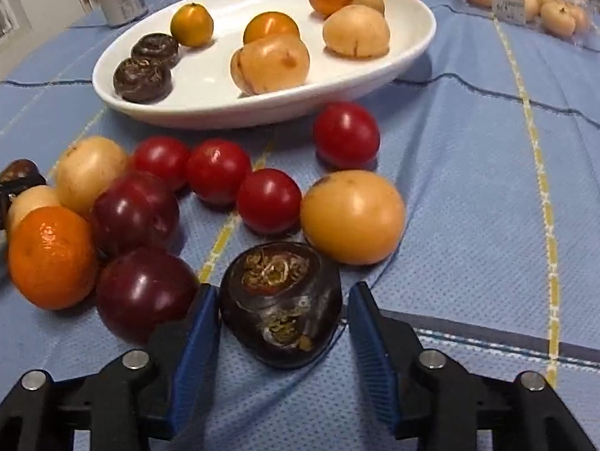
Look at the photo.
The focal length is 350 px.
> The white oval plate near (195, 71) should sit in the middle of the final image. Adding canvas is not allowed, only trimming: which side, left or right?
right
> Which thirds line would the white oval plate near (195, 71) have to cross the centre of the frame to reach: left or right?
right
